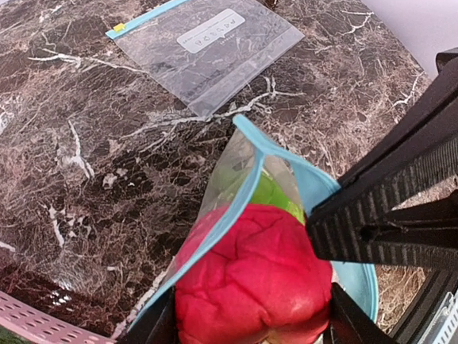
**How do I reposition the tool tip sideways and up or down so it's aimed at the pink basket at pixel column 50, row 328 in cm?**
left: 15.2 cm and down: 9.0 cm

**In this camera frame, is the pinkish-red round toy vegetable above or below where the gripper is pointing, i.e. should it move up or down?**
up

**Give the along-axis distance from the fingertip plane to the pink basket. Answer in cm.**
approximately 1.0 cm

